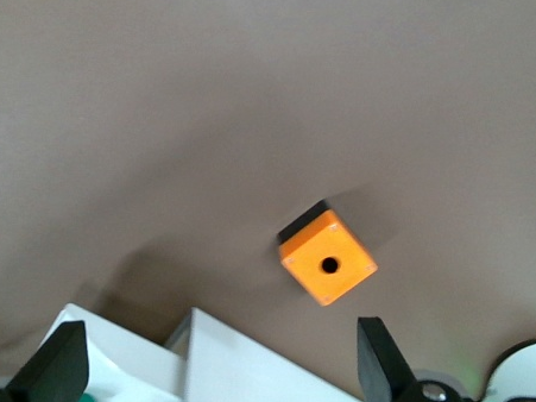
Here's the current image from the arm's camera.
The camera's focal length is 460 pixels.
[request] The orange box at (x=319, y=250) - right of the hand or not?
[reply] Yes
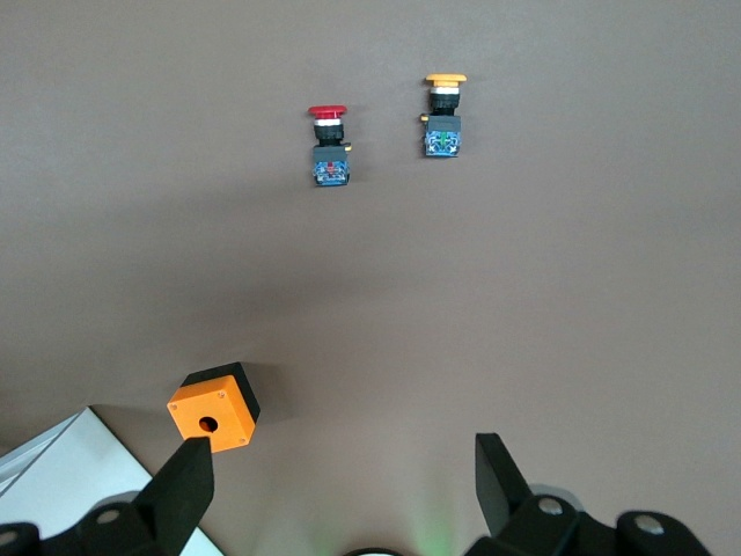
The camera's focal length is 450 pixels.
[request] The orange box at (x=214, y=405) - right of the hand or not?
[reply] No
